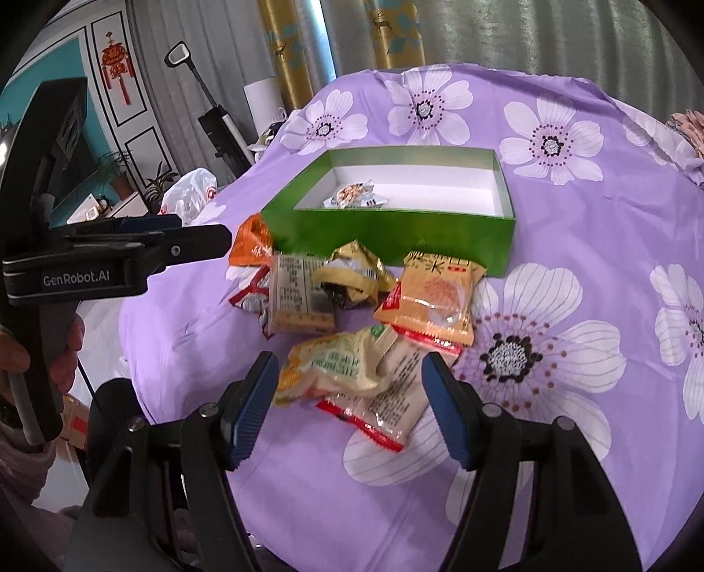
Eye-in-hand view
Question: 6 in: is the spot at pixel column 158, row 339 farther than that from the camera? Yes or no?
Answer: Yes.

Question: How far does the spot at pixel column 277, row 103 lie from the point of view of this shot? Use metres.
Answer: 1.031 m.

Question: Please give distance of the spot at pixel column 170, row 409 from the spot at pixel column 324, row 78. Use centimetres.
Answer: 126.7 cm.

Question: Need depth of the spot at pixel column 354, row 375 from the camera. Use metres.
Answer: 0.162 m.

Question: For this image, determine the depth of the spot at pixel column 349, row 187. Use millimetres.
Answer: 337 mm.

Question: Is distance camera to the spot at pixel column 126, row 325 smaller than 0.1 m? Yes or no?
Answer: No.

